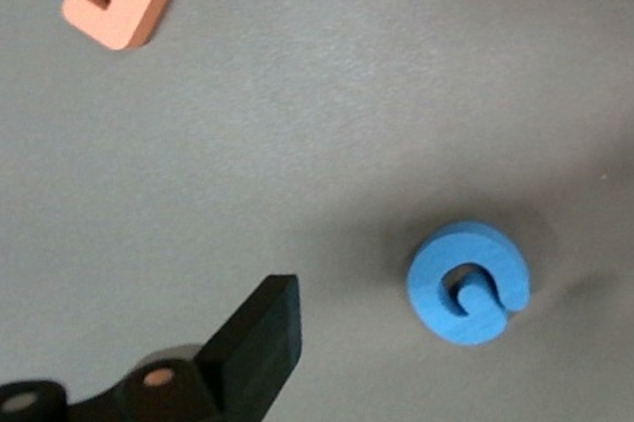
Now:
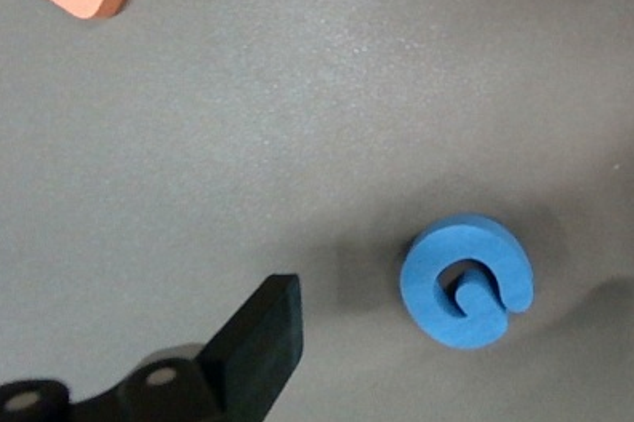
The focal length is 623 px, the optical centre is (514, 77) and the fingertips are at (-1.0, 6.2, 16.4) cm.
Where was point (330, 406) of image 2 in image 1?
[345, 399]
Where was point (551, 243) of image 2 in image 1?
[545, 246]
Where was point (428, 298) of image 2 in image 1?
[432, 298]
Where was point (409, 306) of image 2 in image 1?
[415, 306]
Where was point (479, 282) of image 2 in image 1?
[479, 284]
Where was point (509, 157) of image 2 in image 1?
[506, 169]
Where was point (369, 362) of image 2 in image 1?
[378, 356]
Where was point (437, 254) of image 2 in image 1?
[441, 260]
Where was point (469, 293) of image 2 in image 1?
[471, 294]
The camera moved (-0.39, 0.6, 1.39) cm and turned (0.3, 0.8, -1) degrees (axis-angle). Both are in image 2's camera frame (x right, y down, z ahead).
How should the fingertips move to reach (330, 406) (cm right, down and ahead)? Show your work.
Match in image 1: (345, 399)
Lens distortion: small
With the camera's turn undone = (345, 399) rotated by (-0.3, -0.8, 1) degrees = (329, 401)
Shift in y = 401 - 406 = -5 px, too small to triangulate
Depth ~ 16.7 cm
Right of the camera ~ -5.0 cm
Down from the camera ~ 9.0 cm
From the fingertips = (right, down, depth) - fingertips = (-5.0, 9.0, 16.7) - (-1.0, 6.2, 16.4) = (-4.0, 2.8, 0.3) cm
Between the fingers? no
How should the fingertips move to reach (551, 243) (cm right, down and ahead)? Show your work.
Match in image 1: (545, 246)
Lens distortion: small
With the camera's turn undone = (545, 246) rotated by (-0.3, -0.8, 1) degrees = (533, 250)
Shift in x = 533 - 551 = -18 px
Pixels from centre = 533 - 514 = 19 px
Depth = (focal length * move right - pixels from centre * move ahead) / shift = (623 * (-0.39) - 19 * 1.39) / (-18) = (-242.97 - 26.41) / (-18) = -269.38 / (-18) = 15.0 cm
Right of the camera = (x - centre x) * depth / focal length = (551 - 514) * 15.0 / 623 = 0.9 cm
Down from the camera = (y - centre y) * depth / focal length = (243 - 77) * 15.0 / 623 = 4.0 cm
From the fingertips = (right, down, depth) - fingertips = (0.9, 4.0, 15.0) - (-1.0, 6.2, 16.4) = (1.9, -2.2, -1.4) cm
Between the fingers? no
